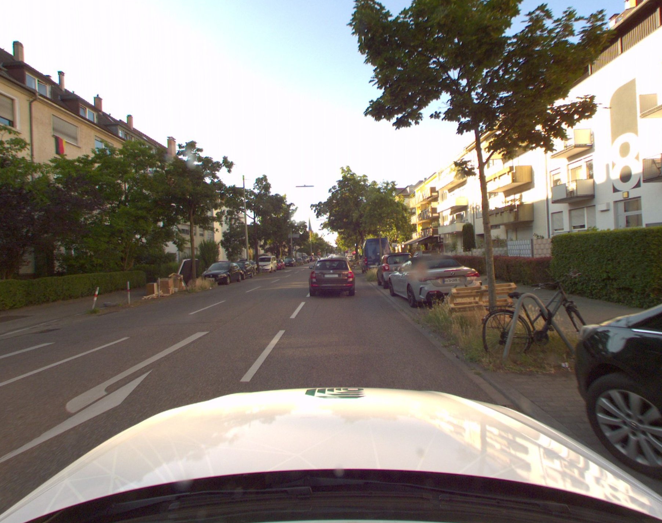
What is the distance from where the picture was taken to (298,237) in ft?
204

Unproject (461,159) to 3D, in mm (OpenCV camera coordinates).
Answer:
(2483, -1915, 6726)

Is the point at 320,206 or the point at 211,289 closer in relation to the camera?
the point at 211,289

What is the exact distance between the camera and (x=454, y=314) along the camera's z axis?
23.4ft

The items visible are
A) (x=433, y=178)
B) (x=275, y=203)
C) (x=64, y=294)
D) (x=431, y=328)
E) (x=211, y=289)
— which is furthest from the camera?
(x=433, y=178)

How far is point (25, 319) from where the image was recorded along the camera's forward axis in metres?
11.0

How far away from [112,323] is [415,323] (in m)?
7.97

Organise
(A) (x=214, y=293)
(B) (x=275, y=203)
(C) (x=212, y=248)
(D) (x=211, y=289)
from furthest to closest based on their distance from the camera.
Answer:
(B) (x=275, y=203), (C) (x=212, y=248), (D) (x=211, y=289), (A) (x=214, y=293)

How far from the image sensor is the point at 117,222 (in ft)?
56.0

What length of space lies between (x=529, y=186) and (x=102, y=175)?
27.6 m

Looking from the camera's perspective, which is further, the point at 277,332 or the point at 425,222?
the point at 425,222

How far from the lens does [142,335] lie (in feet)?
25.1

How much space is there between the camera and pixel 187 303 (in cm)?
1352

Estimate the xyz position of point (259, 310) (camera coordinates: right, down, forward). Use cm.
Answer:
(-203, 137, 1021)

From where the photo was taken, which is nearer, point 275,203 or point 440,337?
point 440,337

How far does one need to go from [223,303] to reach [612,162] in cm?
2017

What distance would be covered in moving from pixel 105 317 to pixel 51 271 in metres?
15.7

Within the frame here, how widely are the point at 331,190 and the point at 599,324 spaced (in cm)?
3839

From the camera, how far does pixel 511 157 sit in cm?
756

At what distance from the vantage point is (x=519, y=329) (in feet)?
17.1

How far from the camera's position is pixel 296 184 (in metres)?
32.1

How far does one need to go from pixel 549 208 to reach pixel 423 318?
20879 millimetres

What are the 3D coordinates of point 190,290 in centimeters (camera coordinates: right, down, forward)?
(-727, 149, 1850)
